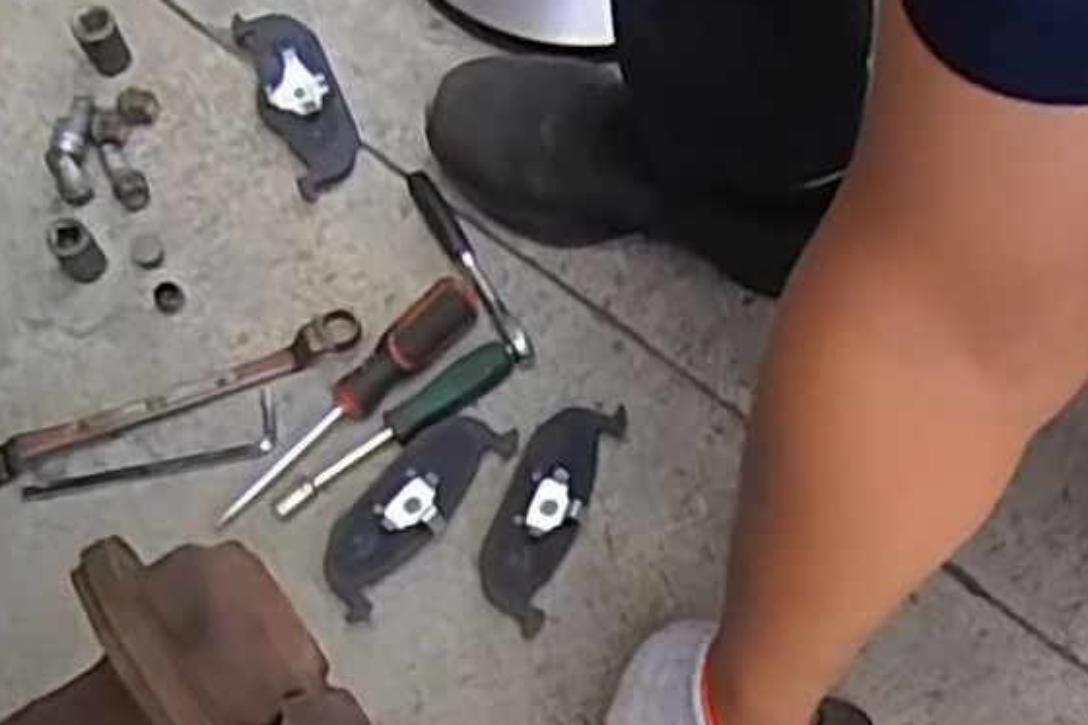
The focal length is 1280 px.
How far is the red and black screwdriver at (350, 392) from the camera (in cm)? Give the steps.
Edges: (214, 524), (471, 290)
Real span across the view ≈ 20.6 cm
Span in the image = √((471 - 214)² + (524 - 290)²) = 348 px
Distance = focal length × real span / span in the image = 1280 × 20.6 / 348 = 75.8 cm
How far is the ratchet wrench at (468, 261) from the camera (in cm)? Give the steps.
Edges: (413, 170), (525, 365)
Real span across the view ≈ 13.8 cm
Span in the image = √((525 - 413)² + (365 - 170)²) = 225 px
Distance = focal length × real span / span in the image = 1280 × 13.8 / 225 = 78.5 cm
